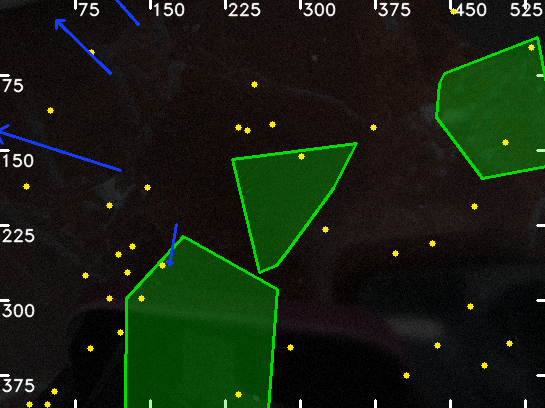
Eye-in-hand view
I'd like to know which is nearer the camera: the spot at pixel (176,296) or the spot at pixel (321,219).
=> The spot at pixel (176,296).
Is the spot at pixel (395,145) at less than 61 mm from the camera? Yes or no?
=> No.
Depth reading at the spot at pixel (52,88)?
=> Approx. 91 mm.
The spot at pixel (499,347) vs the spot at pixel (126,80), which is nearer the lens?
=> The spot at pixel (126,80).
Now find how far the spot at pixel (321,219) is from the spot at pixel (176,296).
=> Approx. 61 mm.
